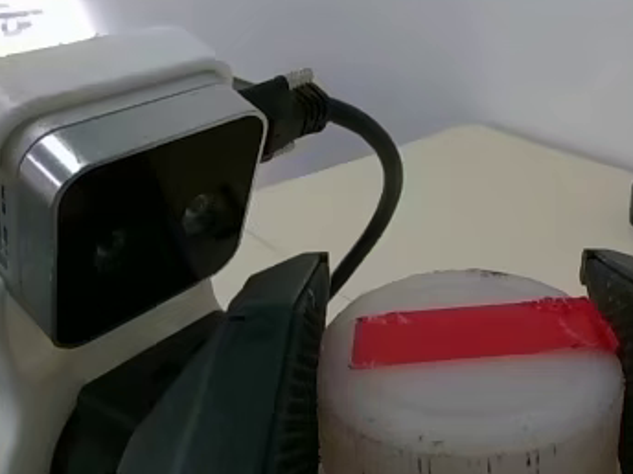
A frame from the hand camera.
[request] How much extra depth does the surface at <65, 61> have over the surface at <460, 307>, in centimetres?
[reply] Estimated 3.3 cm.
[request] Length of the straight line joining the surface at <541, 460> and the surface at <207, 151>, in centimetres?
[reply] About 7.9 cm.
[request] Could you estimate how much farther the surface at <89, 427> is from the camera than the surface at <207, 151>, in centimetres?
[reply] Roughly 3.0 cm farther from the camera.
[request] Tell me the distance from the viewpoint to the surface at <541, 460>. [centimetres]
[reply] Roughly 7.6 cm.
